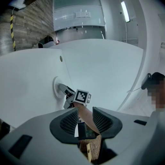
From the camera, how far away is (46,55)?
0.217 metres

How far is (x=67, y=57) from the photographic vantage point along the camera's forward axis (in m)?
0.518

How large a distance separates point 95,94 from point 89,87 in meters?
0.228

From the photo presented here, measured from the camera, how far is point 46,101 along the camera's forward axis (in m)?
0.196

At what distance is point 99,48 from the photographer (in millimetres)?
478

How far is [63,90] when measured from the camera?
0.930 feet

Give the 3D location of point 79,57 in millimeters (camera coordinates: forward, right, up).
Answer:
(526, -35, 292)

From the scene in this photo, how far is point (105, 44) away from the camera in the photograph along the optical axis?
0.450m

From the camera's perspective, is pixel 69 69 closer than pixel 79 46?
No

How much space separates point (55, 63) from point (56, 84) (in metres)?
0.156

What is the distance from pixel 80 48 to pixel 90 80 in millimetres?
449

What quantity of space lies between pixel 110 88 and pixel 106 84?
0.148m

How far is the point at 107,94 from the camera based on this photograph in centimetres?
92.5

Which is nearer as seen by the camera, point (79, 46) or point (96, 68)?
point (79, 46)

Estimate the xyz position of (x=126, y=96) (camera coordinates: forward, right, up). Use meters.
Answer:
(1.091, 1.281, -0.412)

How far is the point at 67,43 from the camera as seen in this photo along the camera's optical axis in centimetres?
43.4

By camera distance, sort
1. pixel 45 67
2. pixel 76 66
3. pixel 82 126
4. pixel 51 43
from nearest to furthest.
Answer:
1. pixel 45 67
2. pixel 76 66
3. pixel 51 43
4. pixel 82 126
